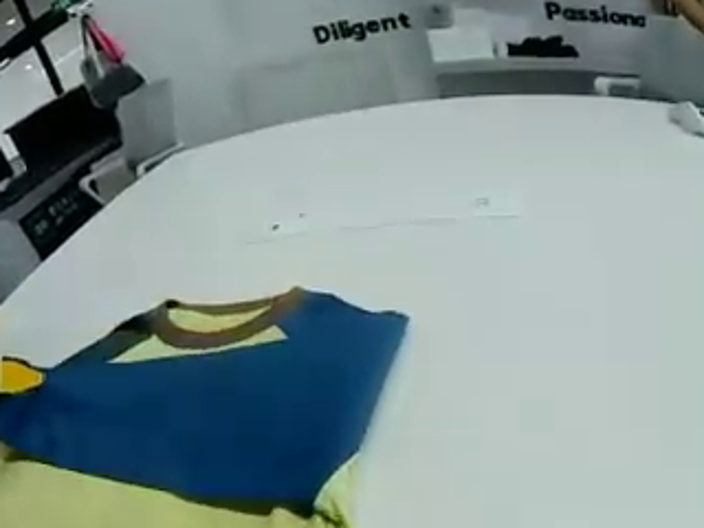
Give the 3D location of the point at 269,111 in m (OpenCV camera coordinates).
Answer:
(-0.200, -0.418, 1.192)

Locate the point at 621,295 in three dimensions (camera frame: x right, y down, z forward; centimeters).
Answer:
(20.4, 1.0, 31.0)

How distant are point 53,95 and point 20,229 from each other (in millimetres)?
2039

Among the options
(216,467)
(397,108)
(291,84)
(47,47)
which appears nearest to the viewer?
(216,467)

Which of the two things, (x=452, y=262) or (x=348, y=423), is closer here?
(x=348, y=423)

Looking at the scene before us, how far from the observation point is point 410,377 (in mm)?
278

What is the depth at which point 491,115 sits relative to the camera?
805 millimetres

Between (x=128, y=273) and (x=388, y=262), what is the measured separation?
0.32 metres

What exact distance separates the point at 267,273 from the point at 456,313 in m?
0.19

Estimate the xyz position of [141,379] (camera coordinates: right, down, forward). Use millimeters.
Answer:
(-160, 84, 321)

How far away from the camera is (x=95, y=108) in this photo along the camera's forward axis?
2.55 meters

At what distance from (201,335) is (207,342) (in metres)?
0.01

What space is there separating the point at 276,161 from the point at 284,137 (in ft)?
0.58

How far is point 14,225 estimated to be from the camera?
1.72 meters

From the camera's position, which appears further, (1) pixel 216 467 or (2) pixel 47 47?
(2) pixel 47 47

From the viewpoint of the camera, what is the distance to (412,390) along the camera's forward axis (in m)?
0.27

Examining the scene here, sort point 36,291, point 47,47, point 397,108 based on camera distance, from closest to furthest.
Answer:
point 36,291, point 397,108, point 47,47

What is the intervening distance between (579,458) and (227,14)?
265.4 centimetres

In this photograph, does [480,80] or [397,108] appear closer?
[397,108]

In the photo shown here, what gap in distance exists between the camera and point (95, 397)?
1.024ft

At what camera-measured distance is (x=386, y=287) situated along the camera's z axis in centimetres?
37.2

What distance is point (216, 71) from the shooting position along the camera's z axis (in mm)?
2404

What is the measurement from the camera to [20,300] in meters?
0.57
